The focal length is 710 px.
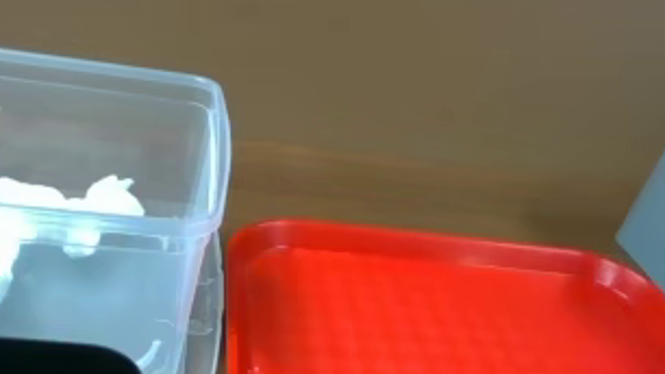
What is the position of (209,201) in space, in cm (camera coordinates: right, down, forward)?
(-5.2, 0.6, 29.7)

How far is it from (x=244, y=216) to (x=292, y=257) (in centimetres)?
5.7

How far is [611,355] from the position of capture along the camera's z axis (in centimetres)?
43.9

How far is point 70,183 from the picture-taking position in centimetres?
45.0

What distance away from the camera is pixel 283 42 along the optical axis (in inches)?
23.29

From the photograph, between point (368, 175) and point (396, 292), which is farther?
point (368, 175)

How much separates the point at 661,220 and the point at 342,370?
304 mm

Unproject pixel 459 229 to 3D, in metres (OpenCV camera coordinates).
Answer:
(0.097, 0.033, 0.552)

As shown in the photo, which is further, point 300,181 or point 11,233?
point 300,181

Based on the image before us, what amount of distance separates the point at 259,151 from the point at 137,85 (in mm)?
197

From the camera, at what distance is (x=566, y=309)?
47.4cm

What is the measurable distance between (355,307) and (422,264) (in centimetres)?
8.0

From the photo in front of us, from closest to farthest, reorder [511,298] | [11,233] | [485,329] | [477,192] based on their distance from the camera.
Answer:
1. [11,233]
2. [485,329]
3. [511,298]
4. [477,192]

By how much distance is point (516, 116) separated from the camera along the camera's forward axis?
25.89 inches

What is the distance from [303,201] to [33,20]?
25.8 cm

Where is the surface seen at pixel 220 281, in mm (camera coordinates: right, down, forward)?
(-64, 54, 398)

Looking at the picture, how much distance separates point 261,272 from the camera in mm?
440

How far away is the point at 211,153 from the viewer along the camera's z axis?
348 mm

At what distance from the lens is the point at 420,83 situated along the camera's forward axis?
0.63 meters

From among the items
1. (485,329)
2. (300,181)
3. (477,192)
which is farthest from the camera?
(477,192)

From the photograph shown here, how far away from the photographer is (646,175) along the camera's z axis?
71.1cm

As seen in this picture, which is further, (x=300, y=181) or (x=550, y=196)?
(x=550, y=196)

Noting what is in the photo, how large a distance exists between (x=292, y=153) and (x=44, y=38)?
22.4cm
